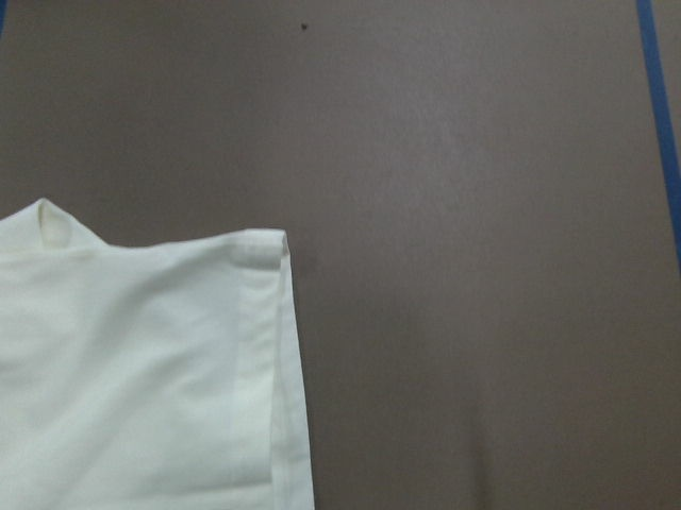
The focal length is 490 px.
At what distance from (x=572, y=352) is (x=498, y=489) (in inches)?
3.10

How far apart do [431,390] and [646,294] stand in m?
0.128

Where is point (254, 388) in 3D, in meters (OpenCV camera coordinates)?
(-0.043, 0.067, 0.246)

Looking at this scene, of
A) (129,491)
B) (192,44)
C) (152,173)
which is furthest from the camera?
(192,44)

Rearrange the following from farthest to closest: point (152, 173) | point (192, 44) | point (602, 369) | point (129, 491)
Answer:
point (192, 44) → point (152, 173) → point (602, 369) → point (129, 491)

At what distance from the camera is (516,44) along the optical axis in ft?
0.994

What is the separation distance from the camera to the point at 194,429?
0.238 meters

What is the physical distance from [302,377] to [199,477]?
0.217ft

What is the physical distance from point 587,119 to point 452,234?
11.1 centimetres

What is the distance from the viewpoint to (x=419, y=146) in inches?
11.15

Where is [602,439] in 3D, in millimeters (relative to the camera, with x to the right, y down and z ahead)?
(130, 93, 244)

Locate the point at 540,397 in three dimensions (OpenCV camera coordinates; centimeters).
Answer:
(10.0, 7.3, 24.8)

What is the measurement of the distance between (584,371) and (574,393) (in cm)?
1.3

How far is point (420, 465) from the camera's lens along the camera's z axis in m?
0.239

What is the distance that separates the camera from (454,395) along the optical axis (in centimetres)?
24.8

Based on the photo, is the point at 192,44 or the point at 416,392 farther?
the point at 192,44

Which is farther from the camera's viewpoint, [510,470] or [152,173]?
[152,173]

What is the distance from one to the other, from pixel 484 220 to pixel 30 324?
0.245m

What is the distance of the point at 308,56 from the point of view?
0.972 ft

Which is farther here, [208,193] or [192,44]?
[192,44]

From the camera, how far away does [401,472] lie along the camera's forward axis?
238 millimetres

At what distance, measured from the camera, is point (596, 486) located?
9.37 inches

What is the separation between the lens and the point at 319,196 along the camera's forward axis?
27.4 centimetres
